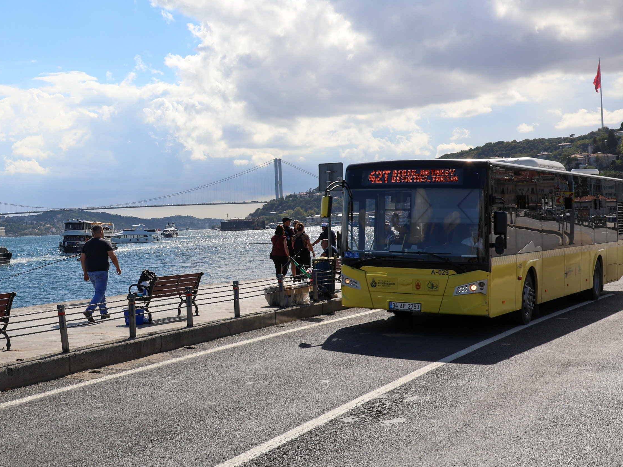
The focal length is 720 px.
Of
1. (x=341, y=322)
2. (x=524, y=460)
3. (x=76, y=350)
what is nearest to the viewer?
(x=524, y=460)

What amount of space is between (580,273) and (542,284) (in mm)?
2384

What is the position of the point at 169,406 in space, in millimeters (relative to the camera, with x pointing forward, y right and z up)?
(6560, -1288, -1569)

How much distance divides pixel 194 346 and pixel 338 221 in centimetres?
357

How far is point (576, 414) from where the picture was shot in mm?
6074

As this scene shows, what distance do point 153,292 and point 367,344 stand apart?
3.94m

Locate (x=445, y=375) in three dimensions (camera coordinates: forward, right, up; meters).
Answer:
(7.73, 1.43, -1.52)

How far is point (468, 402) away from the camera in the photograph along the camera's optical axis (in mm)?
6499

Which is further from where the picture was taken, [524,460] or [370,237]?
[370,237]

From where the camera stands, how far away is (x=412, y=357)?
8.91 meters

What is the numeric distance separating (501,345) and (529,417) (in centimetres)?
376

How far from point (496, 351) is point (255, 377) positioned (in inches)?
129

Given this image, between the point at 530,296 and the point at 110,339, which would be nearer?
the point at 110,339

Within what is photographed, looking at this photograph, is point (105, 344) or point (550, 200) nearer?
point (105, 344)

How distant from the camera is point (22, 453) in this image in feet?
17.3

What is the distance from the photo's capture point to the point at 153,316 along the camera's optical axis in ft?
41.7

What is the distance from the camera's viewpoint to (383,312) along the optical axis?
1382 centimetres

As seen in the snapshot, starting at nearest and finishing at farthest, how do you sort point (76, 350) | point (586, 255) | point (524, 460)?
point (524, 460) < point (76, 350) < point (586, 255)

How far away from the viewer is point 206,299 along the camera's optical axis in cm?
1140

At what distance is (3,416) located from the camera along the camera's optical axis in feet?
20.8

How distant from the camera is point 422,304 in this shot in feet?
34.6

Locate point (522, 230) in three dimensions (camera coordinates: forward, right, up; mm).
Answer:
(11459, 3340, 40)

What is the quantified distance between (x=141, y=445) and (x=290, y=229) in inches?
547
